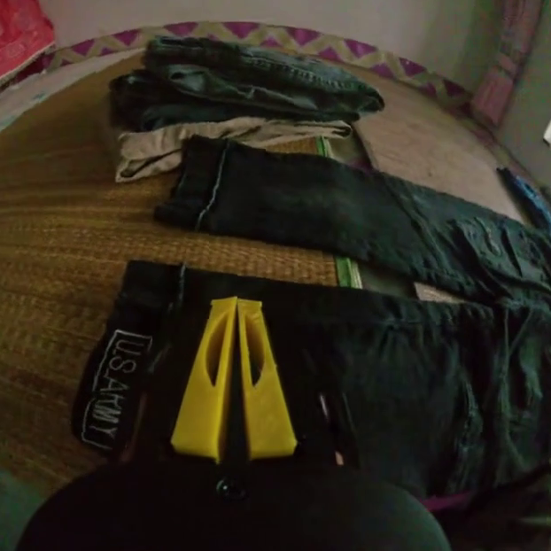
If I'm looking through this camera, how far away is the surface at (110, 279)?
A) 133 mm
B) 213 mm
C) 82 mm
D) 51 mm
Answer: B)
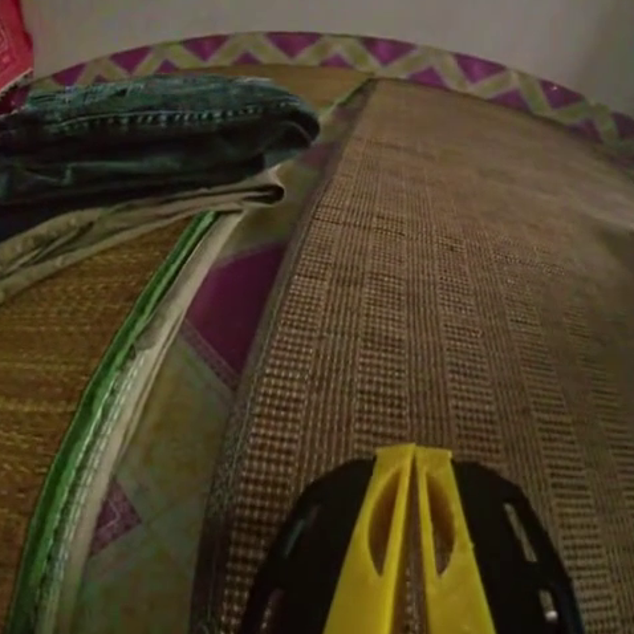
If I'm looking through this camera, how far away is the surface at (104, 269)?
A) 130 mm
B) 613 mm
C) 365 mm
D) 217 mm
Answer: C)
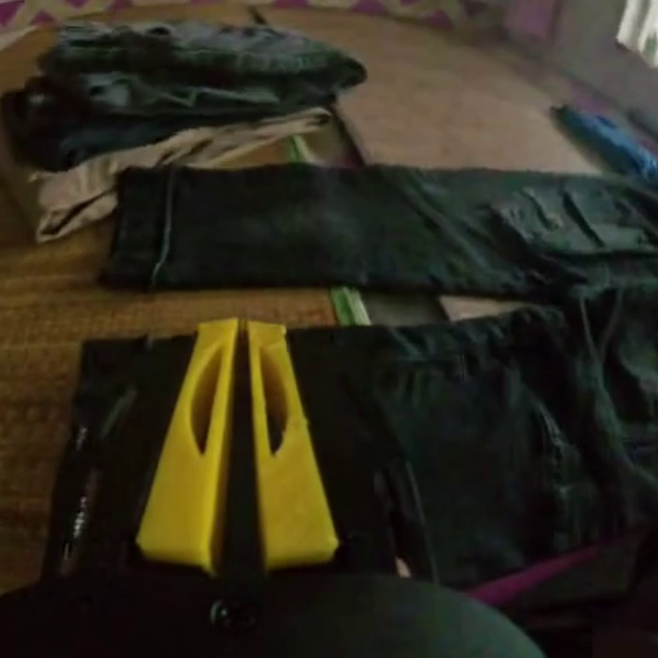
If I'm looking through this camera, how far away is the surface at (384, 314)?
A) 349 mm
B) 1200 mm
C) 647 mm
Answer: A)
